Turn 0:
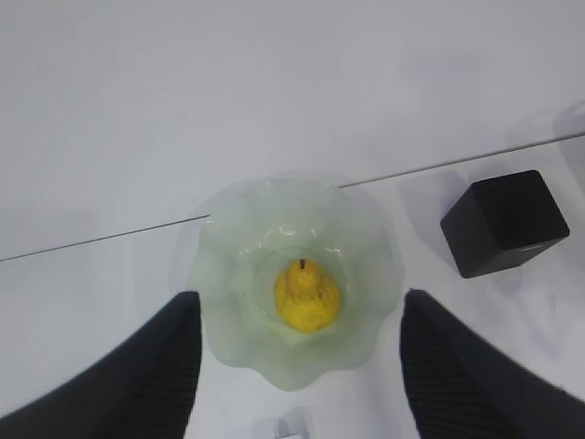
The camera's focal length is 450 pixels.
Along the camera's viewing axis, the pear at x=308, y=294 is forty-four centimetres out.
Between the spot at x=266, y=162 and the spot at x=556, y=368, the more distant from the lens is the spot at x=266, y=162.
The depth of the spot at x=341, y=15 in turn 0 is sixty-eight centimetres.
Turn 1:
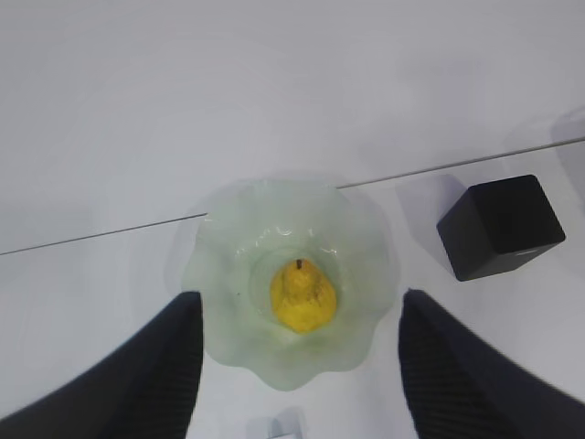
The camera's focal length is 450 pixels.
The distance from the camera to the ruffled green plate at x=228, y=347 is forty-five centimetres.
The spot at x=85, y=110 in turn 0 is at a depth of sixty-one centimetres.
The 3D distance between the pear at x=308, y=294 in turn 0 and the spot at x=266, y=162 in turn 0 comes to twenty-one centimetres.
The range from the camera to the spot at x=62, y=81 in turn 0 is sixty-three centimetres.
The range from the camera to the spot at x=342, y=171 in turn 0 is fifty-eight centimetres.
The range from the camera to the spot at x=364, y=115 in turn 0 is sixty-one centimetres.
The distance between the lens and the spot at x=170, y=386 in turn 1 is nine centimetres.
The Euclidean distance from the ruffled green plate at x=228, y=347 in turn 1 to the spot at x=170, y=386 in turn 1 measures thirty-seven centimetres.
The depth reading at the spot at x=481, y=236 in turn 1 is forty-five centimetres.
